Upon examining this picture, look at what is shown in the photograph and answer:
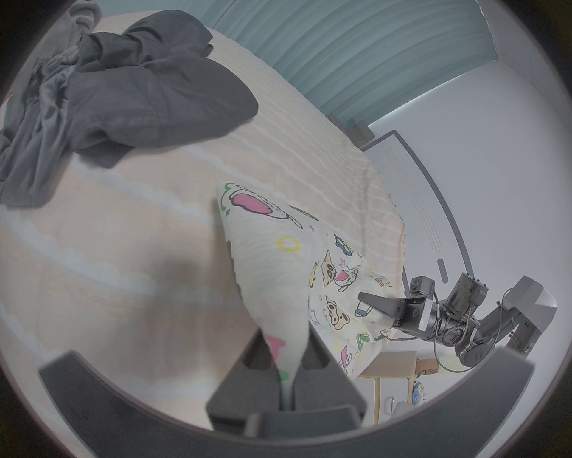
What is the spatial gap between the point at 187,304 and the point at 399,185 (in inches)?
53.79

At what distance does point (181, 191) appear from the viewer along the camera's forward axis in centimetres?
13.5

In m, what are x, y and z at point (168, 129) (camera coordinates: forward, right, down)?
(0.108, -0.110, -0.094)

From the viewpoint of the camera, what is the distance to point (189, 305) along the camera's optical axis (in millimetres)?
107

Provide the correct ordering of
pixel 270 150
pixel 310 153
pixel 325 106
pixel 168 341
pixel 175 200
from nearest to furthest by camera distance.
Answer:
pixel 168 341 < pixel 175 200 < pixel 270 150 < pixel 310 153 < pixel 325 106

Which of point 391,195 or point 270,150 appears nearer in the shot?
point 270,150

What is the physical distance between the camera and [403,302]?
18.7 centimetres

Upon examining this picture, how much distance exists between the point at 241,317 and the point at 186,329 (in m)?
0.051

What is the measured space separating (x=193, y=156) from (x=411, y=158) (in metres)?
1.465

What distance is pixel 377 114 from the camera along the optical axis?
130.2 centimetres

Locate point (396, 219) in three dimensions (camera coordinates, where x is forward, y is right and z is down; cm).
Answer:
(72.3, 59.6, -4.9)

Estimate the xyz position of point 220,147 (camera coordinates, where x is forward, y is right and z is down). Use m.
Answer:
(0.191, -0.091, -0.113)

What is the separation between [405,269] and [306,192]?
970mm

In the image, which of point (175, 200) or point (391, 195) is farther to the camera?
point (391, 195)

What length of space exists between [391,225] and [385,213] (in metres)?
0.072

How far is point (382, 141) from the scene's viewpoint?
119.8 cm

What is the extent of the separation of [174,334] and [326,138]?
82.6 cm

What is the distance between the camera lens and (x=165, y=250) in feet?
0.360

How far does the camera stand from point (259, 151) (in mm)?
250

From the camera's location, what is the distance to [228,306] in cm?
12.9

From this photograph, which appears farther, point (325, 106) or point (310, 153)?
point (325, 106)

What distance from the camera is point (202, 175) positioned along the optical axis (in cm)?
15.9

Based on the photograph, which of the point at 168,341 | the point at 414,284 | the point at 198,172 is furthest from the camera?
the point at 414,284
